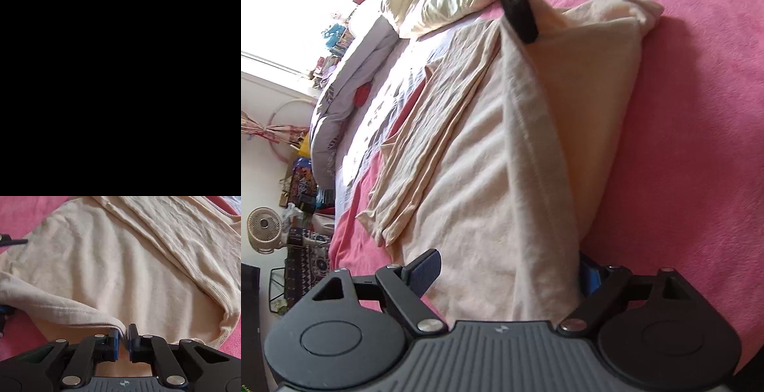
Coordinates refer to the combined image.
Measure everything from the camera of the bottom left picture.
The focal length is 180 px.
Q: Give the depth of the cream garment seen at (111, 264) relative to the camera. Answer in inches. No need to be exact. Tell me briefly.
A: The cream garment seen at (111, 264) is at a depth of 10 in.
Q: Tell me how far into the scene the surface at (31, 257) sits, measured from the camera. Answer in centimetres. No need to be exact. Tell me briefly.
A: The surface at (31, 257) has a depth from the camera of 27 cm.
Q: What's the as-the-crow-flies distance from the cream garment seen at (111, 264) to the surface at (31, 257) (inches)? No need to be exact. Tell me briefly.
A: distance from the cream garment seen at (111, 264) to the surface at (31, 257) is roughly 6 in
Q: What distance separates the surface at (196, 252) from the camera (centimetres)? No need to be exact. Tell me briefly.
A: In camera coordinates, the surface at (196, 252) has a depth of 25 cm.
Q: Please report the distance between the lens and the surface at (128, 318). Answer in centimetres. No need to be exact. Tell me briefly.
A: In this image, the depth of the surface at (128, 318) is roughly 23 cm.
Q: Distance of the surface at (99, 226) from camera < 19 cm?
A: no
